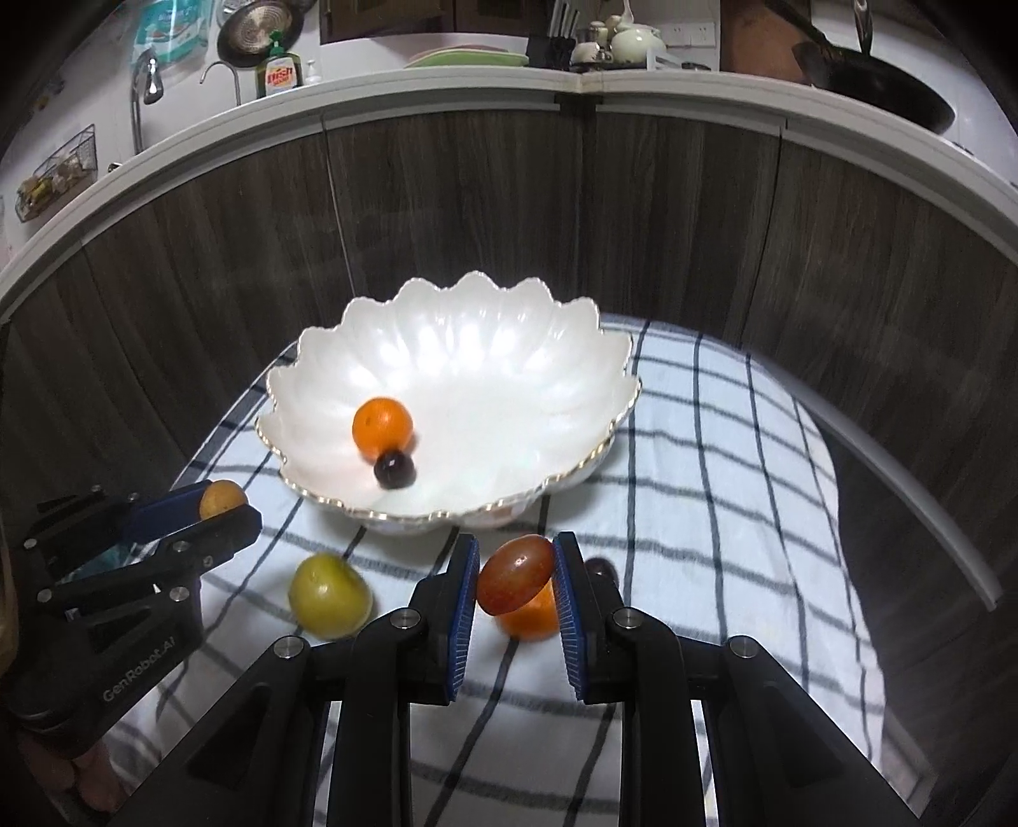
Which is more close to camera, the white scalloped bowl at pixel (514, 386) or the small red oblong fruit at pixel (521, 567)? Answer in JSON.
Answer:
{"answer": "small red oblong fruit"}
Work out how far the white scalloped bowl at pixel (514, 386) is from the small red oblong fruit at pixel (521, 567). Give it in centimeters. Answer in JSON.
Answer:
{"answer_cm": 25.3}
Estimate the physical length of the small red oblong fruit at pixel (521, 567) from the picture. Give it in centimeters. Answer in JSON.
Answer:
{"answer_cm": 2.9}
